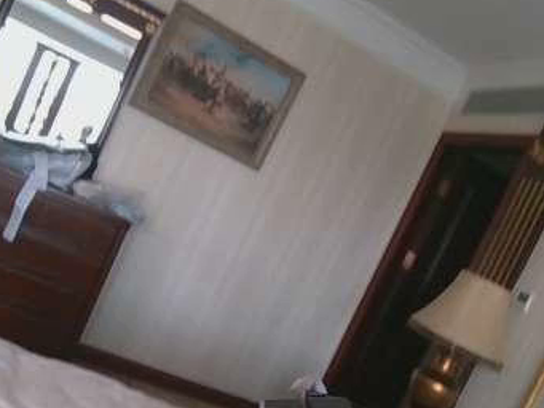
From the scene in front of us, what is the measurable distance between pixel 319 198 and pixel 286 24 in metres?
1.01

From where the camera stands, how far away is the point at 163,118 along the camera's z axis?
11.388 ft

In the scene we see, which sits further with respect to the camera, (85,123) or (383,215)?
(383,215)

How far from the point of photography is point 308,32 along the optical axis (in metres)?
3.68

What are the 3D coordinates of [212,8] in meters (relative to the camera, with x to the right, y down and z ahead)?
(-0.318, -1.045, 3.499)

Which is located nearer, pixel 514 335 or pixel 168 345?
pixel 514 335

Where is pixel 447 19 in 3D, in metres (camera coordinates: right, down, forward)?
(0.933, -0.972, 3.450)

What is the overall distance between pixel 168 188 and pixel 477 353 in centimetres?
188.1

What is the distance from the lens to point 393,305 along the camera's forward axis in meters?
3.88

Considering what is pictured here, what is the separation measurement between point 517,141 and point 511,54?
0.52 metres

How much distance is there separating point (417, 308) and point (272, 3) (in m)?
1.99

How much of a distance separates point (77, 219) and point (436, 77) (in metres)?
2.33

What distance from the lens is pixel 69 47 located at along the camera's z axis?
324.6 centimetres

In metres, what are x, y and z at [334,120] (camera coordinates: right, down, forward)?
(0.368, -0.487, 3.791)

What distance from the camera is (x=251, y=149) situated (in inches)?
143.58

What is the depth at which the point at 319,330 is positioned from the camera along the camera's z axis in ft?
12.92

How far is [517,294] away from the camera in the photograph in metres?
2.82

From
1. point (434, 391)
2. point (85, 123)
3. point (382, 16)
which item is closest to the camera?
point (434, 391)

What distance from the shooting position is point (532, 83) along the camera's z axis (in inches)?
134.05

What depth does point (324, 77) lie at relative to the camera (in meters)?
3.74

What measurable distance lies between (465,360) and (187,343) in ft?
5.47

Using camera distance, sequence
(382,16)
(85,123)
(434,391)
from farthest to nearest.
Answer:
(382,16), (85,123), (434,391)

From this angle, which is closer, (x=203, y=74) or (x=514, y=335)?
(x=514, y=335)
